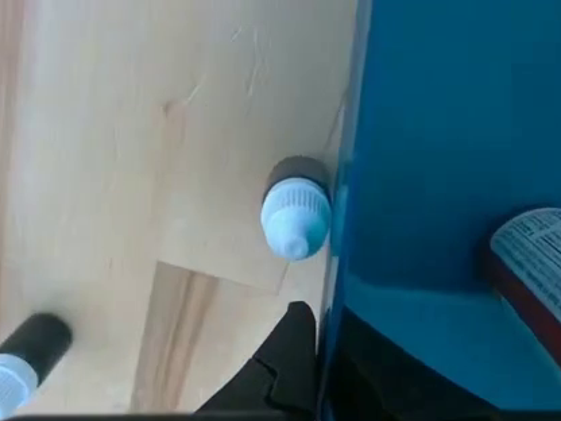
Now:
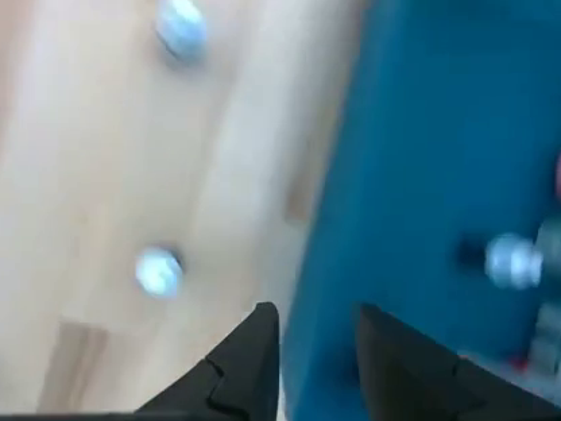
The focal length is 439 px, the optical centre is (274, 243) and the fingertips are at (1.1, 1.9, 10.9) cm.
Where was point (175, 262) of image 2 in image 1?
[316, 189]
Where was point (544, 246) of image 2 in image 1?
out of view
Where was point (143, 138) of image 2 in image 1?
out of view
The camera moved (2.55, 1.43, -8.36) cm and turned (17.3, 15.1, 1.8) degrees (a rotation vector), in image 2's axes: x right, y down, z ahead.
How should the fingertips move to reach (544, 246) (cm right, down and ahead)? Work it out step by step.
In image 1: out of view, so can't triangulate
Depth by eye ≈ 25.2 cm
Right of the camera ≈ 15.7 cm
Down from the camera ≈ 0.1 cm
Offset = (right, down, depth) - fingertips = (15.7, 0.1, 25.2) - (1.1, 1.9, 10.9) = (14.6, -1.8, 14.3) cm
Between the fingers? no
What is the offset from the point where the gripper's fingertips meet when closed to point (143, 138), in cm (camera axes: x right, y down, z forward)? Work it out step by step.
In image 1: out of view, so can't triangulate
Depth by eye ≈ 21.0 cm
Right of the camera = (x - centre x) · depth / focal length = (143 - 274) · 21.0 / 439 = -6.3 cm
Down from the camera = (y - centre y) · depth / focal length = (138 - 243) · 21.0 / 439 = -5.0 cm
Offset = (right, down, depth) - fingertips = (-6.3, -5.0, 21.0) - (1.1, 1.9, 10.9) = (-7.4, -6.9, 10.1) cm
Between the fingers? no
